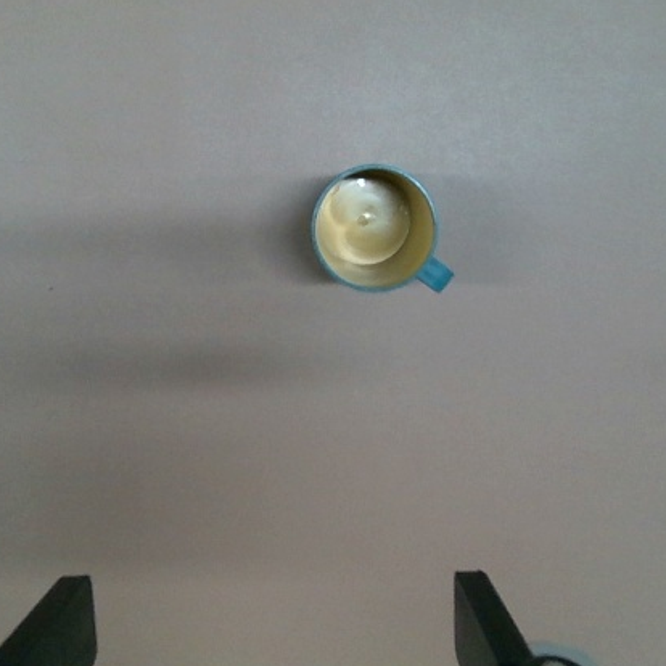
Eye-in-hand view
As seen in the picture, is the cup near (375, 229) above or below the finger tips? The cup near (375, 229) appears above the finger tips in the picture.
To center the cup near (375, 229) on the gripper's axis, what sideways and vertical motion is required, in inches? It's 2.4 in to the right and 4.8 in up.
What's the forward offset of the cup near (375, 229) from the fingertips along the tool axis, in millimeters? Estimated 349 mm.
